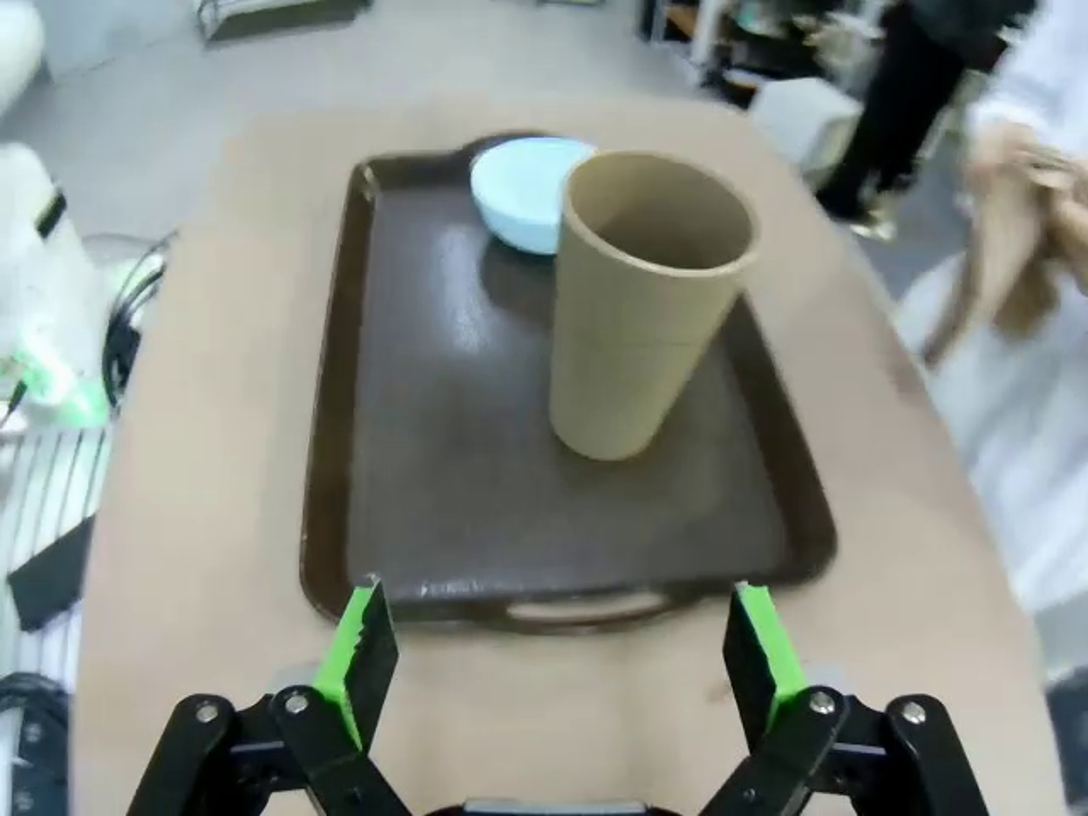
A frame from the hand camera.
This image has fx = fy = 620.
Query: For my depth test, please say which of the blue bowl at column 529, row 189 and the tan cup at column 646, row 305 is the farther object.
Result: The blue bowl
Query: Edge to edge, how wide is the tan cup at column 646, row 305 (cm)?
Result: 7.5 centimetres
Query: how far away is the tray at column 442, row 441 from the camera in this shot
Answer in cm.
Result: 35.6 centimetres
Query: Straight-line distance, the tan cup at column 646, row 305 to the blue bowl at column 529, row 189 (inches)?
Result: 9.6 inches
